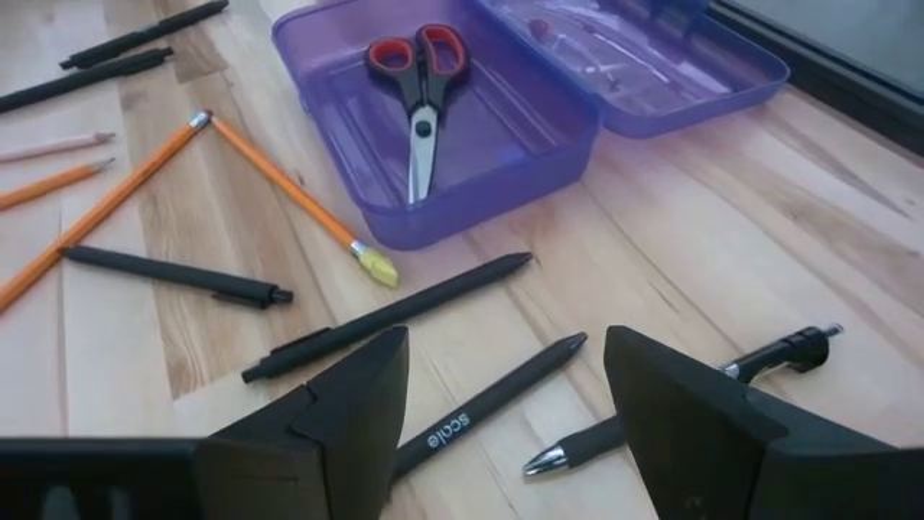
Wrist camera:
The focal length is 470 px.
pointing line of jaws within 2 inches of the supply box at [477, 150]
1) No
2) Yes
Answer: 2
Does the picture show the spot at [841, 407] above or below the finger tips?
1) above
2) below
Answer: 2
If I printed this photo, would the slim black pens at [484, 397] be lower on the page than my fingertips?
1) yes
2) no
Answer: 1
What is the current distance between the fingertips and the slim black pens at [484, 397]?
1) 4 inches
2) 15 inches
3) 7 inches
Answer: 1
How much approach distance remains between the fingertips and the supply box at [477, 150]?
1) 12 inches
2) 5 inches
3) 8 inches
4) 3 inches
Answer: 3
